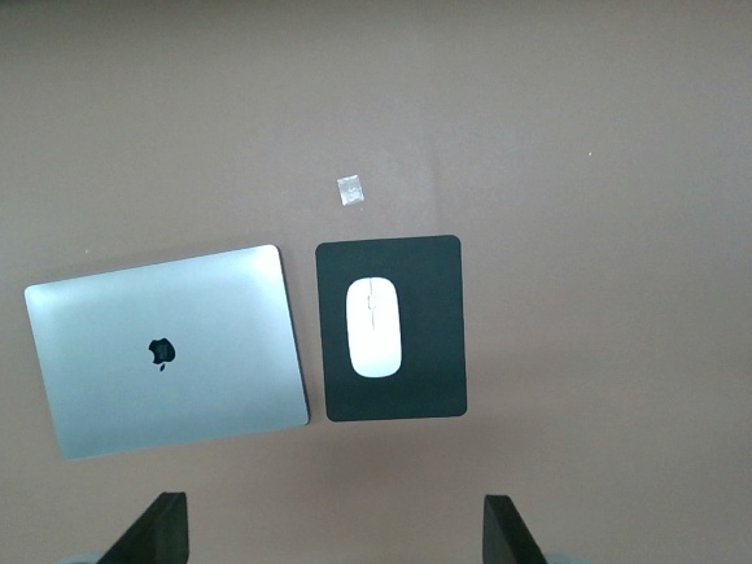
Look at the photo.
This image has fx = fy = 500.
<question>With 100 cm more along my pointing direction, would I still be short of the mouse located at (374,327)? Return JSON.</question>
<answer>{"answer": false}</answer>
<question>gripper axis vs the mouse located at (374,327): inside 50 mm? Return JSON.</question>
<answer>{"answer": true}</answer>
